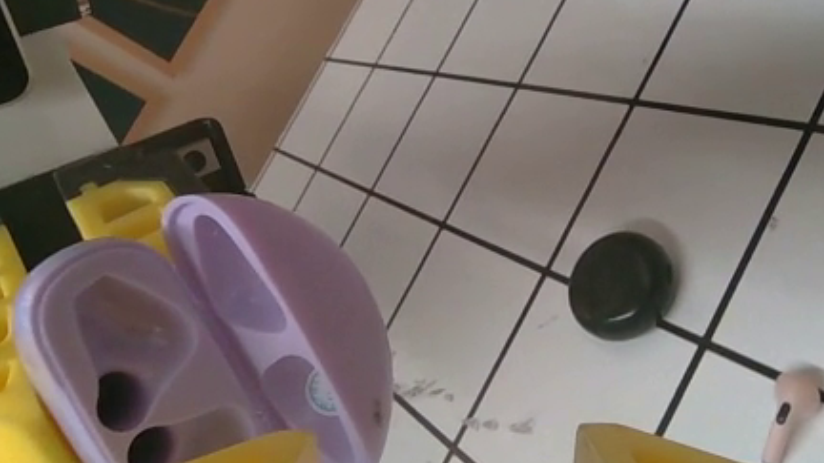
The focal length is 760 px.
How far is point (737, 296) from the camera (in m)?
0.302
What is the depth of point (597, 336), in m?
0.330
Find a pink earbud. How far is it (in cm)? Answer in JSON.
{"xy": [798, 389], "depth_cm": 25.8}
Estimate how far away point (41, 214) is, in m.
0.169
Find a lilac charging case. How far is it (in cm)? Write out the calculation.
Location: (161, 362)
Opposite edges: (16, 338), (387, 344)
Span in the image = sqrt((387 - 16)^2 + (344 - 338)^2) = 371 px
Actual span ≈ 5.1 cm
Distance = focal length * actual span / span in the image = 760 * 5.1 / 371 = 10.4 cm
